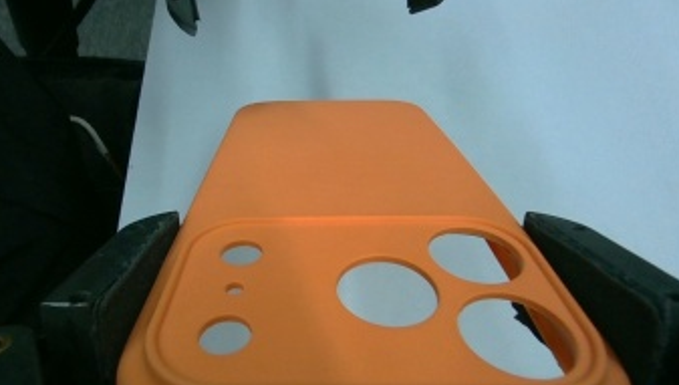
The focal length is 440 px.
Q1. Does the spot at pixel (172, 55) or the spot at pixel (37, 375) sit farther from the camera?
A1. The spot at pixel (172, 55)

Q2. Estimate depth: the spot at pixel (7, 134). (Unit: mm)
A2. 247 millimeters

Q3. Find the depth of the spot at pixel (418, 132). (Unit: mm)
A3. 154 millimeters

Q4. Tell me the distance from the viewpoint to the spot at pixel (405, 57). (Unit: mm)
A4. 313 millimeters

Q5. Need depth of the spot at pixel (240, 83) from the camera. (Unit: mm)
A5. 273 millimeters

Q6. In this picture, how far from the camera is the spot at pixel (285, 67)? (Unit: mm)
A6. 287 millimeters

